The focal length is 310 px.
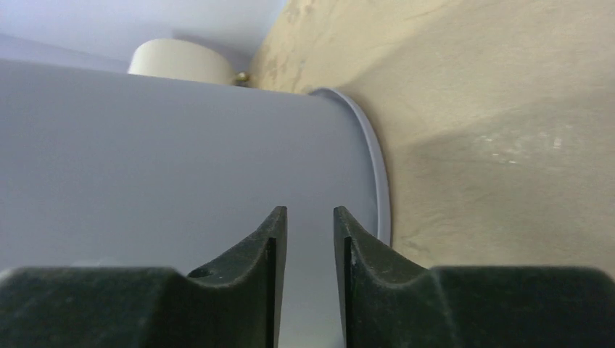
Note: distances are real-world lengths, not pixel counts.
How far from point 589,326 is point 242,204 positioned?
0.490 ft

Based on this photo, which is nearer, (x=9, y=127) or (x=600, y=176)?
(x=600, y=176)

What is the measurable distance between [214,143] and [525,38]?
15.4 centimetres

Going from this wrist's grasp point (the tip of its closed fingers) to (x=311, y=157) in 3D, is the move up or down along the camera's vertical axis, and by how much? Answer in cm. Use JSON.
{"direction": "up", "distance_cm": 2.8}

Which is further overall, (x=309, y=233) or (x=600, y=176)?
(x=309, y=233)

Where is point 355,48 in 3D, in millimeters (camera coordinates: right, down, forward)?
(36, -109, 264)

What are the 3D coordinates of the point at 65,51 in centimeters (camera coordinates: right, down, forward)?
(-63.8, -32.6, 79.5)

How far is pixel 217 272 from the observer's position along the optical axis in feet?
0.236

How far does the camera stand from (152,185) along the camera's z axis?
0.153 m

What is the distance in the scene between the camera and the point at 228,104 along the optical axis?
0.620 ft

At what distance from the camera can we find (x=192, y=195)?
158 mm

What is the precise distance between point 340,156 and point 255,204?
65 millimetres

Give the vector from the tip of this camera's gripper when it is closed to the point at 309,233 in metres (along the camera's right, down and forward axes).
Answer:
(-0.001, 0.014, 0.024)

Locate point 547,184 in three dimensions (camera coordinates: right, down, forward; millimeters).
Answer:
(87, 2, 115)

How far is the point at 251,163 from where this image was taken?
0.573 feet

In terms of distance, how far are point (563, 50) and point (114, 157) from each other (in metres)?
0.197

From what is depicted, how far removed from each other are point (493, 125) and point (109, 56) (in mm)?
966

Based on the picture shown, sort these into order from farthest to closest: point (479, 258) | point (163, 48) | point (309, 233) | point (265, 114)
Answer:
point (163, 48), point (265, 114), point (309, 233), point (479, 258)

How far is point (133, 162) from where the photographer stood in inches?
6.03

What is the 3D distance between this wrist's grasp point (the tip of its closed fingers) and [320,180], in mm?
42

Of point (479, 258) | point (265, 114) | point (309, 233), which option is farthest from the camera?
point (265, 114)

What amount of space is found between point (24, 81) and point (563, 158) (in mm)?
239

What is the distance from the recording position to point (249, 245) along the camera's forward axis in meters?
0.094

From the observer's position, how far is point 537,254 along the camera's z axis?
116 mm

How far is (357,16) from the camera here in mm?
266

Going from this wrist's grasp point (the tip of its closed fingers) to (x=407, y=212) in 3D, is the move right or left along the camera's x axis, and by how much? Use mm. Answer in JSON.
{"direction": "right", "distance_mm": 57}

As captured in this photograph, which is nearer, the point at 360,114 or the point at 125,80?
the point at 125,80
